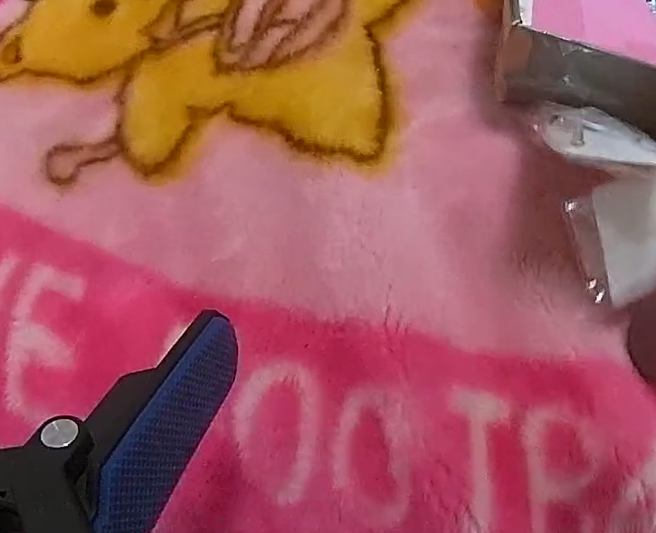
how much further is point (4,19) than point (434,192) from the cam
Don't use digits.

five centimetres

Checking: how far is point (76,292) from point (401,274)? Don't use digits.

eleven centimetres

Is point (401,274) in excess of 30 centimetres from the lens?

no

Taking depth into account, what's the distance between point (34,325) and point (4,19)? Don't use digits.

seventeen centimetres

